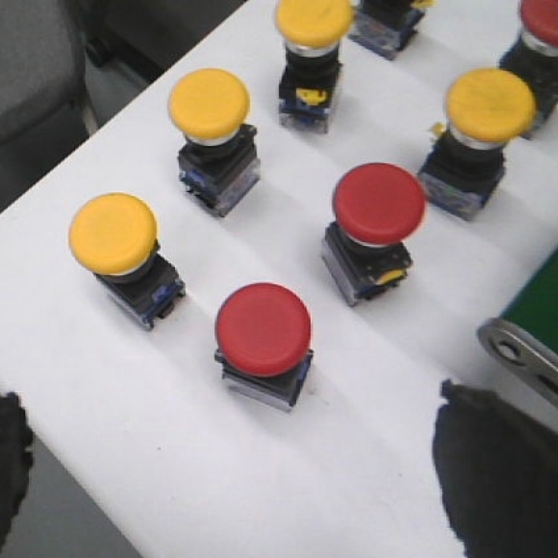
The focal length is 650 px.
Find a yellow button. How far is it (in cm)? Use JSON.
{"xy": [113, 230], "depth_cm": 27.4}
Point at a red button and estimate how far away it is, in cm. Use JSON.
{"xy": [262, 328], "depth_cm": 25.3}
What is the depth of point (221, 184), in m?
0.331
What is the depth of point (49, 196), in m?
0.373
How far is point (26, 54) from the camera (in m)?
0.789
